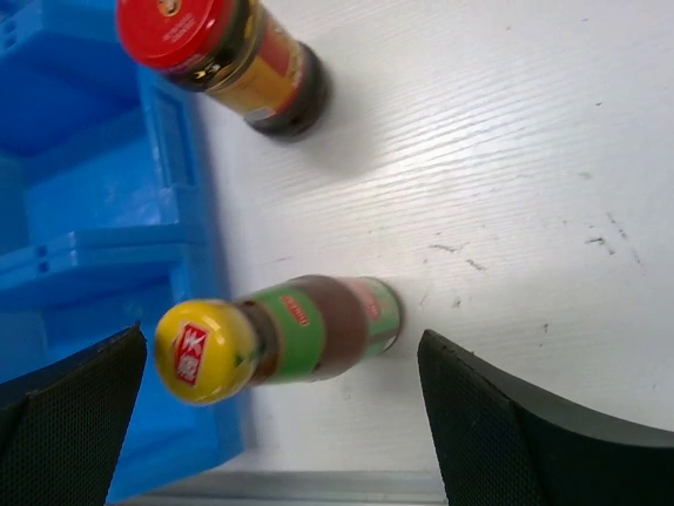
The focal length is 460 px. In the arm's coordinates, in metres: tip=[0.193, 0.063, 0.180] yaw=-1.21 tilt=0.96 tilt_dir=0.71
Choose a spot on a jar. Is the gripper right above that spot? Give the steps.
Jar: pixel (308, 328)
Spot straight below the gripper: (365, 322)
Error right in the image ≈ -0.009 m
Error up in the image ≈ 0.000 m
Image right, in the arm's axes = (cos(yaw), sin(yaw)) = (cos(-1.21), sin(-1.21)) = (0.353, -0.936)
Image up, in the arm's axes = (-sin(yaw), cos(yaw)) = (0.936, 0.353)
Move = error right * image right + error up * image up = -0.009 * (0.353, -0.936) + 0.000 * (0.936, 0.353) = (-0.003, 0.008) m
Target = tip + move = (0.193, 0.063) + (-0.003, 0.008) = (0.190, 0.071) m
Length of the move = sqrt((-0.003)^2 + 0.008^2) = 0.009 m
Lined up (within 0.02 m)? 0.009 < 0.02, so yes
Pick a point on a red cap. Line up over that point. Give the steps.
Red cap: pixel (164, 34)
Spot straight below the gripper: (365, 322)
Error right in the image ≈ -0.081 m
Error up in the image ≈ 0.134 m
Image right, in the arm's axes = (cos(yaw), sin(yaw)) = (cos(-1.21), sin(-1.21)) = (0.353, -0.936)
Image up, in the arm's axes = (-sin(yaw), cos(yaw)) = (0.936, 0.353)
Move = error right * image right + error up * image up = -0.081 * (0.353, -0.936) + 0.134 * (0.936, 0.353) = (0.097, 0.123) m
Target = tip + move = (0.193, 0.063) + (0.097, 0.123) = (0.290, 0.186) m
Length of the move = sqrt(0.097^2 + 0.123^2) = 0.157 m
Lined up to begin with (within 0.02 m)? 0.157 >= 0.02, so no
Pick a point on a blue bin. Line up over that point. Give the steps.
Blue bin: pixel (68, 217)
Spot straight below the gripper: (365, 322)
Error right in the image ≈ -0.315 m
Error up in the image ≈ 0.079 m
Image right, in the arm's axes = (cos(yaw), sin(yaw)) = (cos(-1.21), sin(-1.21)) = (0.353, -0.936)
Image up, in the arm's axes = (-sin(yaw), cos(yaw)) = (0.936, 0.353)
Move = error right * image right + error up * image up = -0.315 * (0.353, -0.936) + 0.079 * (0.936, 0.353) = (-0.037, 0.323) m
Target = tip + move = (0.193, 0.063) + (-0.037, 0.323) = (0.156, 0.386) m
Length of the move = sqrt((-0.037)^2 + 0.323^2) = 0.325 m
Lined up to begin with (within 0.02 m)? 0.325 >= 0.02, so no
